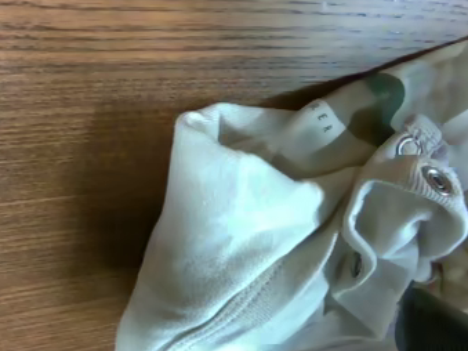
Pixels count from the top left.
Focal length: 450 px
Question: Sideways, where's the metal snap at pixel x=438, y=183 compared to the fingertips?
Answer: 0.086 m to the right

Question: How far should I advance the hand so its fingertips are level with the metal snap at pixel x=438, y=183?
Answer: 0.059 m

